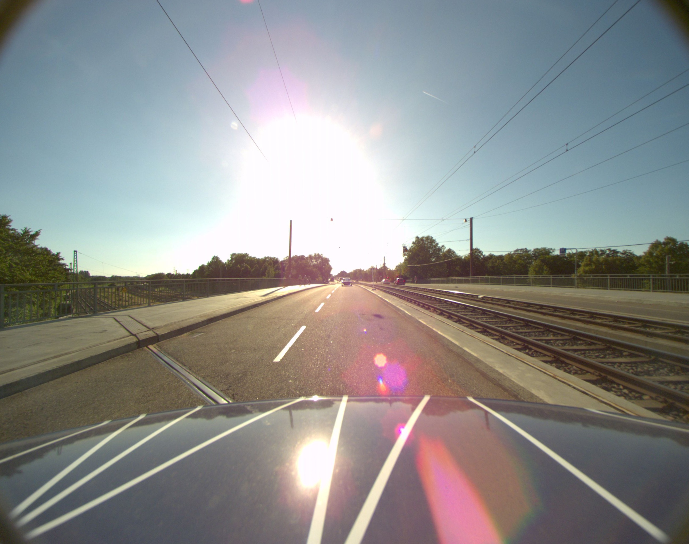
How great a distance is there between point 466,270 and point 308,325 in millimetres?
80389

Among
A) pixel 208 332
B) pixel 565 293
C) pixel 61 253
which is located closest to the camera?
pixel 208 332

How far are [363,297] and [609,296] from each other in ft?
49.6

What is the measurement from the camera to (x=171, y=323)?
760cm

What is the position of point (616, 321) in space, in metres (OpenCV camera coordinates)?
(7.99, 1.37, 7.15)

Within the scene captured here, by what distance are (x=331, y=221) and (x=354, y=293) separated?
9584 mm

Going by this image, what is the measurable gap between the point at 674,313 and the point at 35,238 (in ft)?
149

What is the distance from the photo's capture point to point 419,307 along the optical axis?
11.0 meters

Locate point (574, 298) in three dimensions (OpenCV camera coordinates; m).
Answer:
(14.97, 1.59, 15.87)

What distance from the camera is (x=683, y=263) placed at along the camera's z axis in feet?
157

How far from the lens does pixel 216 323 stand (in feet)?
27.5

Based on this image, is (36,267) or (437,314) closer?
(437,314)

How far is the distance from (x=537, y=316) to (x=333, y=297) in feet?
38.6

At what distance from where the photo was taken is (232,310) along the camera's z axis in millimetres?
10662

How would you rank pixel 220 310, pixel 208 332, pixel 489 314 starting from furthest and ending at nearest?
1. pixel 220 310
2. pixel 489 314
3. pixel 208 332

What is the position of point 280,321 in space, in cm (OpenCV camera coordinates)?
(-238, 170, 876)

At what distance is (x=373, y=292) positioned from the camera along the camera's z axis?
18570 millimetres

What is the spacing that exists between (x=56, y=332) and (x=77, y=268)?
53735 millimetres

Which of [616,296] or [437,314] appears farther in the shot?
[616,296]

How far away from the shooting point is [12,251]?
73.2 ft

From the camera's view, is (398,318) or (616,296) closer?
(398,318)

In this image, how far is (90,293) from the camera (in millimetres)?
8671

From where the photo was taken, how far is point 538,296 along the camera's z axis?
17.7 m
